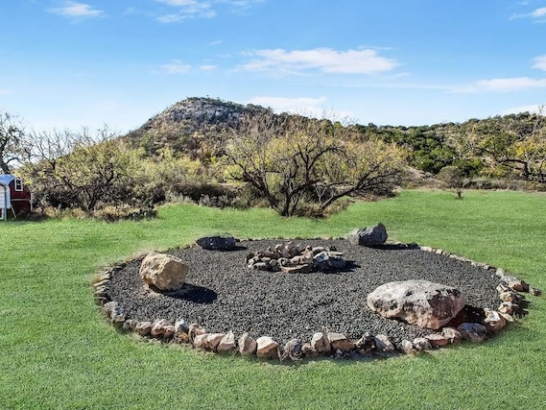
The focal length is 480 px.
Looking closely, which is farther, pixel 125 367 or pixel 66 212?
pixel 66 212

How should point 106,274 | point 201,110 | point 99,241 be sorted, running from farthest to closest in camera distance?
point 201,110 > point 99,241 > point 106,274

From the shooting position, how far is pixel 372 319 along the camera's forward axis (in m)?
5.88

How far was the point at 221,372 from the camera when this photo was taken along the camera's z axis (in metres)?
4.52

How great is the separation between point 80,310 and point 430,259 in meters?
6.30

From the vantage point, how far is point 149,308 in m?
6.13

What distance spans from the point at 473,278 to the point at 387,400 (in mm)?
4556

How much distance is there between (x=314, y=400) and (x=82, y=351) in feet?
8.00

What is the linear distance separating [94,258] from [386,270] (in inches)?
209

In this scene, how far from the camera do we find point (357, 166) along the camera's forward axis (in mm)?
18245

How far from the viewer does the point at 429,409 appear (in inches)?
154

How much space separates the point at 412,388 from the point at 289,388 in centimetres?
109

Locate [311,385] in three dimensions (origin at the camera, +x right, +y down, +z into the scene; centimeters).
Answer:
(34, 160, 428)

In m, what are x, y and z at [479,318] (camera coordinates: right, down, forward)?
(2.56, 1.41, 6.02)

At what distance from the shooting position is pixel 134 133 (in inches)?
1584

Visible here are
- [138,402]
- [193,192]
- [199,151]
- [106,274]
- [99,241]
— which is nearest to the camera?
[138,402]

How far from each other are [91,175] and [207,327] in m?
12.9

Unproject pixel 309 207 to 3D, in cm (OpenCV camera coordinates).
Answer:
(126, 10, 1673)

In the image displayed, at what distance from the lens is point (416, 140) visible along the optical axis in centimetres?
3669

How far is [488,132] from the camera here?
21479mm

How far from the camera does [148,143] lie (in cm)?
3476

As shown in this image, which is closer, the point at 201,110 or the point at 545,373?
the point at 545,373
